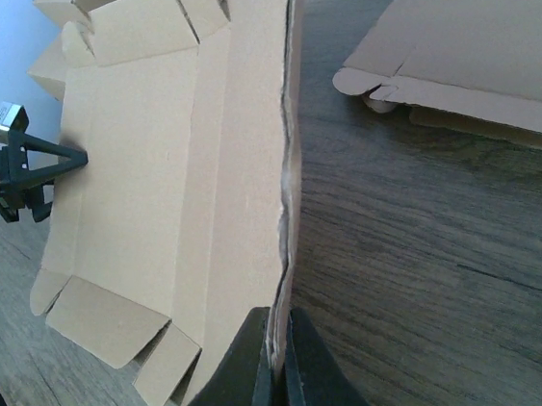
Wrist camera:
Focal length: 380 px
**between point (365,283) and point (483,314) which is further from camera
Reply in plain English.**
That's point (365,283).

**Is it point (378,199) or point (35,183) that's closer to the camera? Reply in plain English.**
That would be point (378,199).

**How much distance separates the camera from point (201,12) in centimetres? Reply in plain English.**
Looks like 30.8 centimeters.

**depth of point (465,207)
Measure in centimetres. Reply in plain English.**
Maybe 26.6 centimeters.

